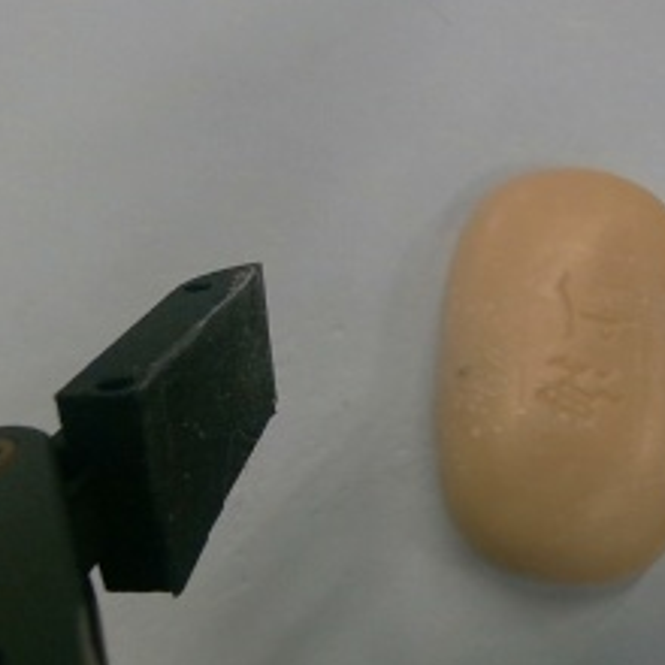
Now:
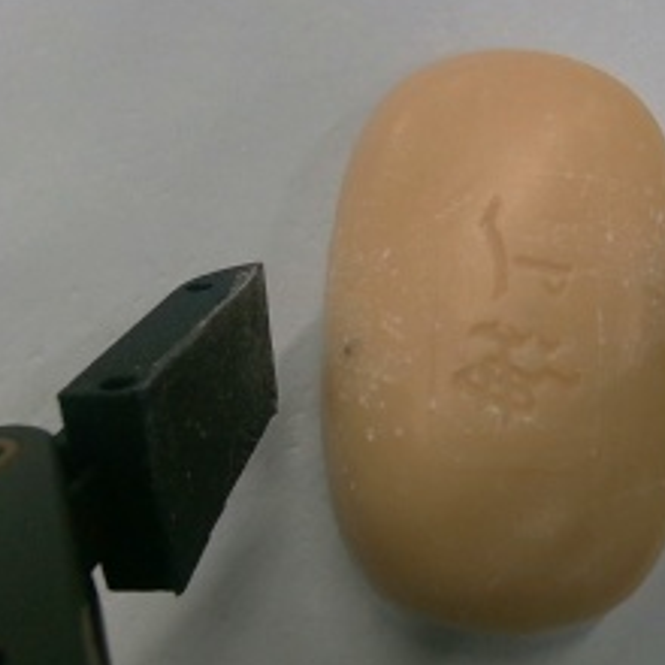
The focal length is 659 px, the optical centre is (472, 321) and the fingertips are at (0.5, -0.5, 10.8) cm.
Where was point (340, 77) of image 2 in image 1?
[442, 177]
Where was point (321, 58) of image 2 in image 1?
[429, 163]
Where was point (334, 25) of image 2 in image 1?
[438, 140]
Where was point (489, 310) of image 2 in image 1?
[561, 348]
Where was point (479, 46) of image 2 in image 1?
[546, 161]
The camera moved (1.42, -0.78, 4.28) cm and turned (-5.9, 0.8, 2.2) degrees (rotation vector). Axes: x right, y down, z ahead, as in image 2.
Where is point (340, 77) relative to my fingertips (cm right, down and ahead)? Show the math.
Same point in image 1: (442, 177)
Lens distortion: small
Without the rotation = (442, 177) rotated by (5.9, -0.8, -2.2) degrees = (425, 105)
Shift in x = 425 − 340 = 85 px
Pixels from centre = 425 − 472 = -47 px
Depth = (focal length × move right − pixels from centre × move ahead) ÷ shift = (659 × 1.42 − (-47) × 4.28) ÷ 85 = (935.78 − (-201.16)) ÷ 85 = 1136.94 ÷ 85 = 13.4 cm
Right of the camera = (x − centre x) × depth ÷ focal length = (340 − 472) × 13.4 ÷ 659 = -2.7 cm
Down from the camera = (y − centre y) × depth ÷ focal length = (77 − 321) × 13.4 ÷ 659 = -5.0 cm
Offset = (right, down, depth) − fingertips = (-2.7, -5.0, 13.4) − (0.5, -0.5, 10.8) = (-3.2, -4.5, 2.6) cm
Is that point where the fingertips would close? no
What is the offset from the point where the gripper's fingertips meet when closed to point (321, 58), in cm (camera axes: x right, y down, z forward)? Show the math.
Same point in image 1: (429, 163)
Lens distortion: small
Without the rotation = (429, 163) rotated by (5.9, -0.8, -2.2) degrees = (411, 91)
Shift in x = 411 − 321 = 90 px
Pixels from centre = 411 − 472 = -61 px
Depth = (focal length × move right − pixels from centre × move ahead) ÷ shift = (659 × 1.42 − (-61) × 4.28) ÷ 90 = (935.78 − (-261.08)) ÷ 90 = 1196.86 ÷ 90 = 13.3 cm
Right of the camera = (x − centre x) × depth ÷ focal length = (321 − 472) × 13.3 ÷ 659 = -3.0 cm
Down from the camera = (y − centre y) × depth ÷ focal length = (58 − 321) × 13.3 ÷ 659 = -5.3 cm
Offset = (right, down, depth) − fingertips = (-3.0, -5.3, 13.3) − (0.5, -0.5, 10.8) = (-3.5, -4.8, 2.5) cm
Is that point where the fingertips would close? no
